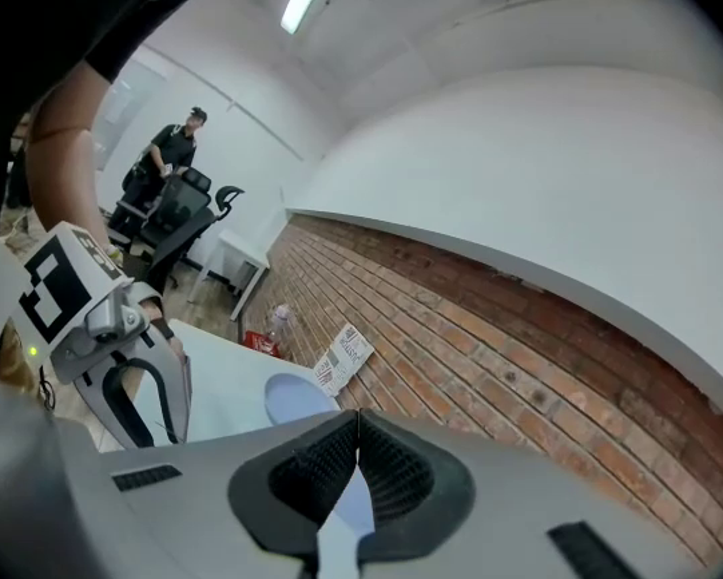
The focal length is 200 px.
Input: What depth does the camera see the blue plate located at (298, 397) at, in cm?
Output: Around 60.2 centimeters.
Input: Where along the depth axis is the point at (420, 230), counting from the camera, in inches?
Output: Close to 28.2 inches.
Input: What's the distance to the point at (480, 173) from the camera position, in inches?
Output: Its depth is about 25.3 inches.
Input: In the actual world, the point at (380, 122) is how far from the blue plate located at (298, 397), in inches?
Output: roughly 107.1 inches
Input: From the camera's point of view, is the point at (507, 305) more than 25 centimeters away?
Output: yes
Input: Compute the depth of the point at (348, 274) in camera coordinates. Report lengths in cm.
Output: I'd say 112.4 centimeters.
